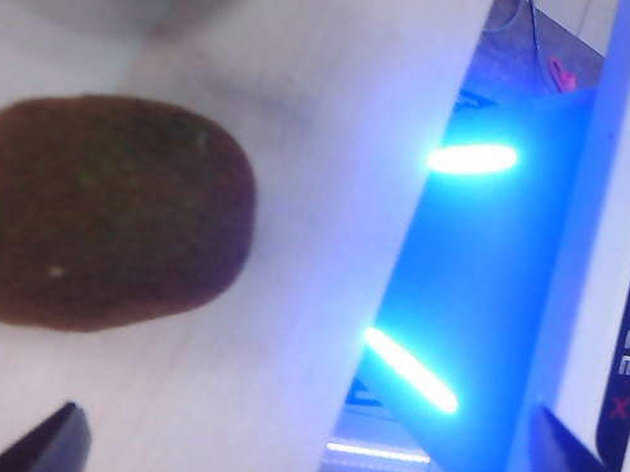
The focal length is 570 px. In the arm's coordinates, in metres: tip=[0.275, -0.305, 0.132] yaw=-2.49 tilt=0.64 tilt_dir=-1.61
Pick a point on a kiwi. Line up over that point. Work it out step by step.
Kiwi: pixel (99, 212)
Spot straight below the gripper: (194, 288)
Gap right in the picture ≈ -0.030 m
Gap up in the picture ≈ 0.029 m
Picture right, in the arm's axes = (cos(yaw), sin(yaw)) = (cos(-2.49), sin(-2.49)) = (-0.795, -0.606)
Picture up, in the arm's axes = (-sin(yaw), cos(yaw)) = (0.606, -0.795)
Move = gap right · picture right + gap up · picture up = -0.030 · (-0.795, -0.606) + 0.029 · (0.606, -0.795) = (0.041, -0.005) m
Goal = tip + move = (0.275, -0.305) + (0.041, -0.005) = (0.316, -0.310) m
Distance to move = √(0.041² + (-0.005)²) = 0.041 m
Lined up before moving (within 0.02 m)? 0.041 ≥ 0.02, so no
